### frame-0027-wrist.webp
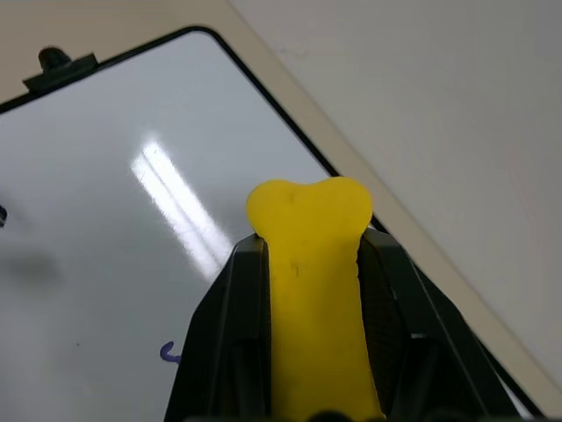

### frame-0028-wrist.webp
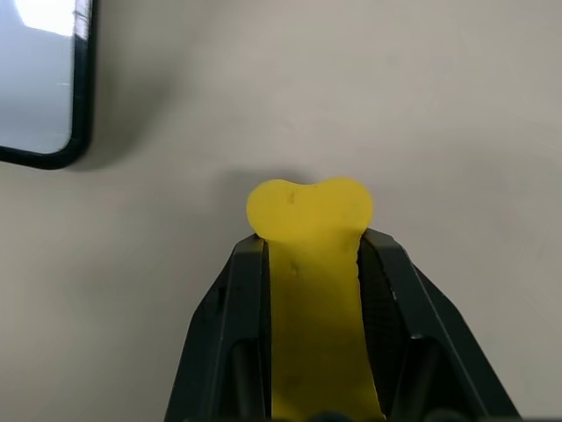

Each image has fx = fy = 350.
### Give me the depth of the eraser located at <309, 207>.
About 92 mm

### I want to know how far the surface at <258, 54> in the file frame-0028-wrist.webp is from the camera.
About 111 mm

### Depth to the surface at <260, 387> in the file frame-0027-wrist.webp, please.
About 65 mm

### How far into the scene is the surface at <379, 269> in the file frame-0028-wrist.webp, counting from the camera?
About 74 mm

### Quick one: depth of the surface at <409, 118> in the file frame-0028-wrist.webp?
About 118 mm

